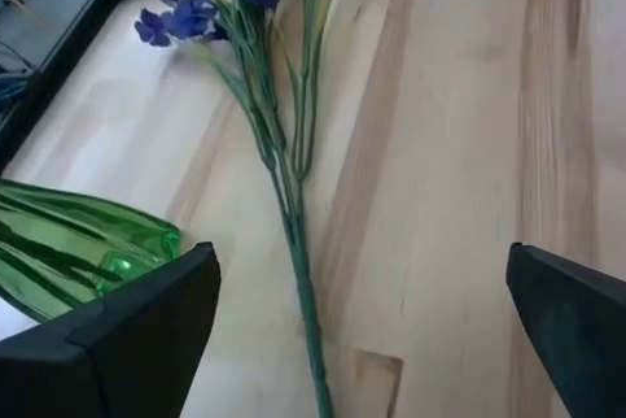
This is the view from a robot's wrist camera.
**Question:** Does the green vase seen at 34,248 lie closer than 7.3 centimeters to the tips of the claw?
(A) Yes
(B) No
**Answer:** B

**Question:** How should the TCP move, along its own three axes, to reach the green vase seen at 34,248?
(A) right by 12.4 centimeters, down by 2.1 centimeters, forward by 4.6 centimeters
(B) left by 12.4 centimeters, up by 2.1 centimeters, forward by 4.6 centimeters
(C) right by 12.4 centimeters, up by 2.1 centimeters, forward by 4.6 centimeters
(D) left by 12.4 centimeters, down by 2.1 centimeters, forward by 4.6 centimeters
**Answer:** D

